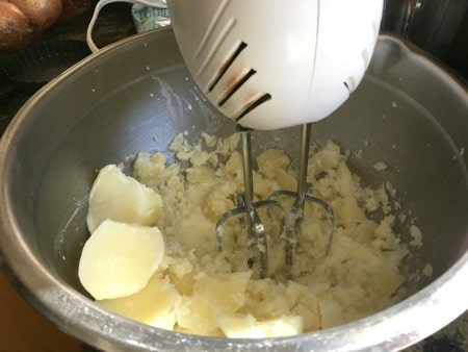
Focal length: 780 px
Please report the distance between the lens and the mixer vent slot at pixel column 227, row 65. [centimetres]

About 40.9cm from the camera.

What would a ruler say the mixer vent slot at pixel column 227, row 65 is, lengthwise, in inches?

I'd say 1.3in.

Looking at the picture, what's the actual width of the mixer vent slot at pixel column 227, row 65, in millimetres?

Maybe 3mm.

